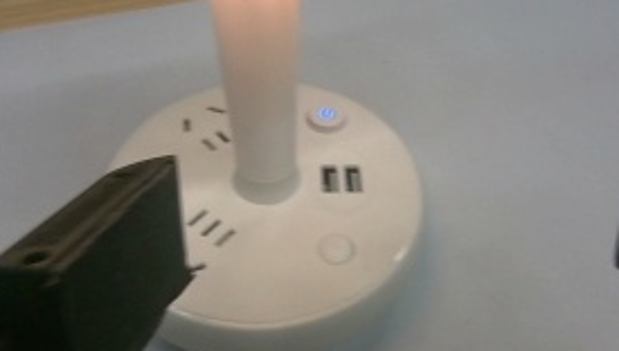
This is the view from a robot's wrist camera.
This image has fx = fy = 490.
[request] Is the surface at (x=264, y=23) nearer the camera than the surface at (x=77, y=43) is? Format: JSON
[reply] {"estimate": true}
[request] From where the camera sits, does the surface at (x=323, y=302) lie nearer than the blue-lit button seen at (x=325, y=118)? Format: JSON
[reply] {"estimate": true}
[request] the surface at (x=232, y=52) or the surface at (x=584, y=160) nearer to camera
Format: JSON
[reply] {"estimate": "surface at (x=232, y=52)"}
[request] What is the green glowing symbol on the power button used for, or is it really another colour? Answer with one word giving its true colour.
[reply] Blue
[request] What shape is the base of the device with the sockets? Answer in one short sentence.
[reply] The base is round, like a thick disc.
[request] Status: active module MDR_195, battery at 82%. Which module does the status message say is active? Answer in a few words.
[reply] Module MDR_195
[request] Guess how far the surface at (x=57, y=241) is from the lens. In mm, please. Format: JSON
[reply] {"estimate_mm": 68}
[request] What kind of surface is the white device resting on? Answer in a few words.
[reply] A plain, pale bluish-grey surface
